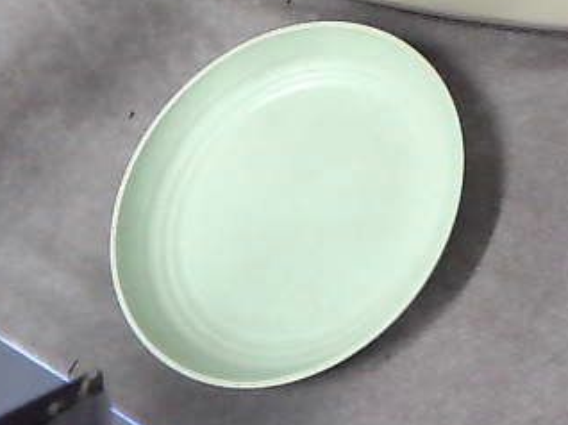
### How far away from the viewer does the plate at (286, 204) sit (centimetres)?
The plate at (286, 204) sits about 42.5 cm away.

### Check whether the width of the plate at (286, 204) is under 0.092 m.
no

